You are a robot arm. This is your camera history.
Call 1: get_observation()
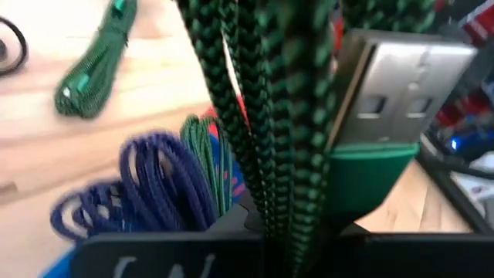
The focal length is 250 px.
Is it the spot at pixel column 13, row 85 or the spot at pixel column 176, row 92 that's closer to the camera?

The spot at pixel column 13, row 85 is in front.

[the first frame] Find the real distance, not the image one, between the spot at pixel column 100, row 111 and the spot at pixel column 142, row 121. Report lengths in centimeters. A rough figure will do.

Close to 3 cm.

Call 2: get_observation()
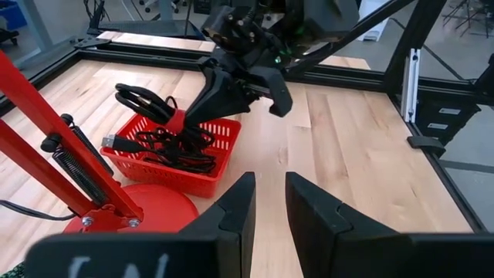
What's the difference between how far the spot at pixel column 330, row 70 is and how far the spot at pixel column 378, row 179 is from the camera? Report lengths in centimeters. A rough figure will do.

I'd say 21 cm.

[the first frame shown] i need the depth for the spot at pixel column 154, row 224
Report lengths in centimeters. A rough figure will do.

Depth: 14 cm.

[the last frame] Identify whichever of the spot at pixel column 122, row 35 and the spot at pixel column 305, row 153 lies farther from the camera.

The spot at pixel column 122, row 35 is further away.

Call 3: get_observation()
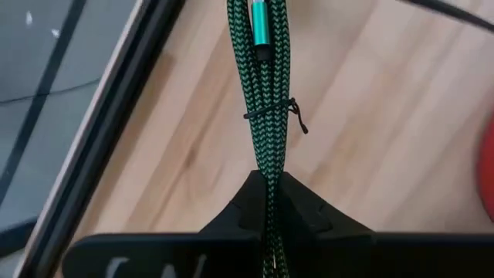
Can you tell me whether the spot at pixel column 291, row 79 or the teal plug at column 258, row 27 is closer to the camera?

Should be the teal plug at column 258, row 27.

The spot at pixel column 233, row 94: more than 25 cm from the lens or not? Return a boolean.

false

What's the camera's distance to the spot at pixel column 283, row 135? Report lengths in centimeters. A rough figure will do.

10 cm, roughly.

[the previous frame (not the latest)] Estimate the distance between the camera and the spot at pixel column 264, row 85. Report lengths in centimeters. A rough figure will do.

About 26 cm from the camera.

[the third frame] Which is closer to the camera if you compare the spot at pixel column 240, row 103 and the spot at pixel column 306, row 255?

The spot at pixel column 306, row 255, it seems.

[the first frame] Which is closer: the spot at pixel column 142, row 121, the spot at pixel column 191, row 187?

the spot at pixel column 191, row 187

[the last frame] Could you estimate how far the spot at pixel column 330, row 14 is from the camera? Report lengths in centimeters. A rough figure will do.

Around 16 cm.

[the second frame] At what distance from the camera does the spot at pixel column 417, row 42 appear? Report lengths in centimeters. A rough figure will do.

Estimated at 49 cm.

